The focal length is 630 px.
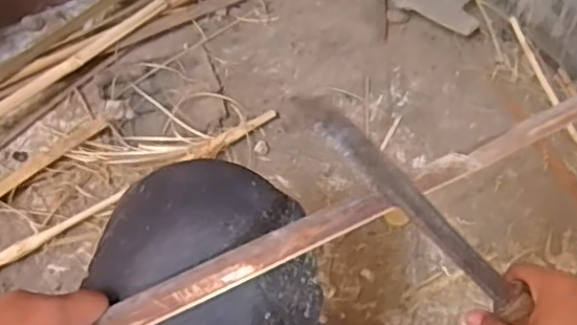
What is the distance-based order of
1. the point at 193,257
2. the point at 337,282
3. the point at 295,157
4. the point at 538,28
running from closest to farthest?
1. the point at 193,257
2. the point at 337,282
3. the point at 295,157
4. the point at 538,28

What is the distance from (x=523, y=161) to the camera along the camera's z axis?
990mm

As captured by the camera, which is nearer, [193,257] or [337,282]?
[193,257]

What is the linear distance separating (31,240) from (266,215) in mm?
543

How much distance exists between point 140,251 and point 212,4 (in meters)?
0.781

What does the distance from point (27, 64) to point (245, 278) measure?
0.741 metres

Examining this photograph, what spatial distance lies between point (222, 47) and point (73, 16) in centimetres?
25.6

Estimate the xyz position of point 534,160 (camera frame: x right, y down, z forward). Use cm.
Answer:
(39.1, -0.3, 98.5)

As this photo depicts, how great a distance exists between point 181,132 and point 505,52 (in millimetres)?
575

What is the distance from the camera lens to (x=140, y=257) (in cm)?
43.2

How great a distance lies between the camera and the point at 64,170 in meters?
0.958

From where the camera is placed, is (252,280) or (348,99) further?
(348,99)

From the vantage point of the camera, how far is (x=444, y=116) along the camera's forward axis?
1.034 meters

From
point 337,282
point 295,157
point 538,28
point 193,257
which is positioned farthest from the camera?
point 538,28

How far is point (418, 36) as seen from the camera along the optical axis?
112.5 cm

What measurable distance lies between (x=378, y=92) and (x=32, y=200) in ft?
1.839

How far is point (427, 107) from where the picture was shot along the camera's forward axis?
1.041 metres

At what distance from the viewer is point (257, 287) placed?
44.3 centimetres

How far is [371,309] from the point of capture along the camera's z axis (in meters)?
0.855

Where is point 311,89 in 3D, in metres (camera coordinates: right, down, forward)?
(0.039, -0.120, 1.059)

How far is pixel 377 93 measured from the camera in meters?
1.060

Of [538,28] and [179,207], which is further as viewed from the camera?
[538,28]

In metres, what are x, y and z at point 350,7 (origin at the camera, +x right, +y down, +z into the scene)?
(0.112, -0.278, 1.151)
